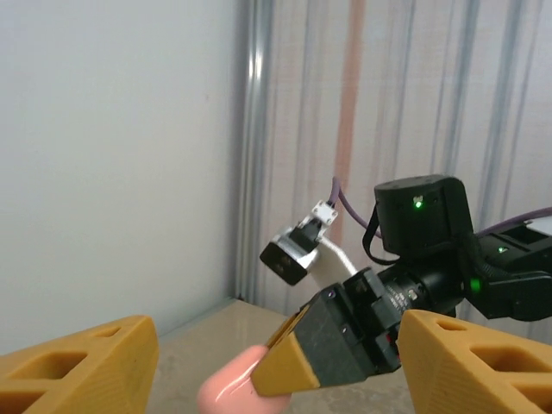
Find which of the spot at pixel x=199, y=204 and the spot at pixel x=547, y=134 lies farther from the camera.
spot at pixel x=199, y=204
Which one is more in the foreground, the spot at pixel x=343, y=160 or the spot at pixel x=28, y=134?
spot at pixel x=28, y=134
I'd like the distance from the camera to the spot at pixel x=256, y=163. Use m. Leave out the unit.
0.912
